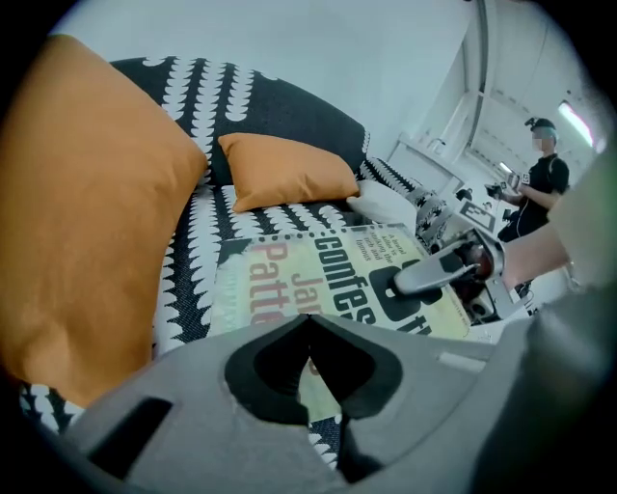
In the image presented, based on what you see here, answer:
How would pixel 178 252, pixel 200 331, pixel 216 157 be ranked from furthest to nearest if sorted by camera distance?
pixel 216 157, pixel 178 252, pixel 200 331

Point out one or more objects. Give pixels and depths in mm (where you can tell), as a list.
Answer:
- smaller orange cushion [290, 169]: 262 mm
- bystander [542, 178]

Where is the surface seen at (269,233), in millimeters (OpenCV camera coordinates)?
(-66, -18, 233)

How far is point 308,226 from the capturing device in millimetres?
289

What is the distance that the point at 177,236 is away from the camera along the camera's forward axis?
165mm

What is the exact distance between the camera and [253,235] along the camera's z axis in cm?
21.6

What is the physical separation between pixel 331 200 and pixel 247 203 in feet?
0.779

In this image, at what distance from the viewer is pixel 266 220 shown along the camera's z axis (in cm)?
25.4

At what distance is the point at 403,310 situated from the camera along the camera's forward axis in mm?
101

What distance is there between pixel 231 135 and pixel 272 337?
350 millimetres

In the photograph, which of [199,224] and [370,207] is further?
[370,207]

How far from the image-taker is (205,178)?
0.282 meters

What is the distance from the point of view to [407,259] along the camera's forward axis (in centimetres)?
13.8

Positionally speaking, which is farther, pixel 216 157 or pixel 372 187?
pixel 372 187

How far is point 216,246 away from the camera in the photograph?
18.0 centimetres

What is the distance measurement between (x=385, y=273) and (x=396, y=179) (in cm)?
55.8

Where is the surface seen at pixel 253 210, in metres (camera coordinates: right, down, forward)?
(-0.107, -0.064, 0.261)

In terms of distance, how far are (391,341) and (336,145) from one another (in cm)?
57.4
